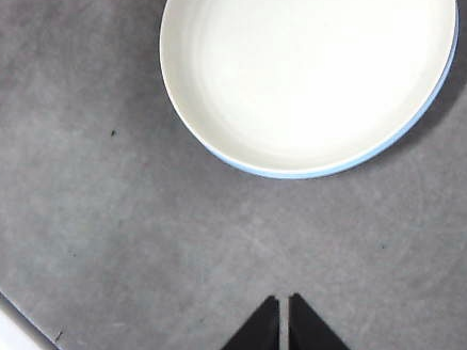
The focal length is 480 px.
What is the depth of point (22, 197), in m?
0.400
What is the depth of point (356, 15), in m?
0.341
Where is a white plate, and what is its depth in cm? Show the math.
Pixel: (307, 50)
Opposite edges: (160, 59), (451, 59)
Span in the image = 451 - 160 = 291 px
True span ≈ 20.2 cm
Distance = focal length * true span / span in the image = 480 * 20.2 / 291 = 33.3 cm
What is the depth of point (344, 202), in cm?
32.0
